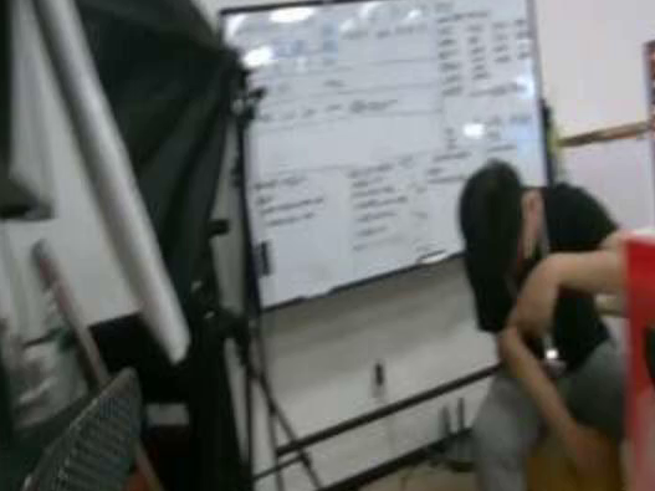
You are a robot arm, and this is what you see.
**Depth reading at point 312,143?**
2.53 metres

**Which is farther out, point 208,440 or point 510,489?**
point 208,440

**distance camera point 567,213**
1.84 metres

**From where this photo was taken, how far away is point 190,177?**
1.15 metres

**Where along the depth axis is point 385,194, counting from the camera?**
2.65 metres

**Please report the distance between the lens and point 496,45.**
2.86 metres

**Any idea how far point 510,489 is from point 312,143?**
1.29 metres

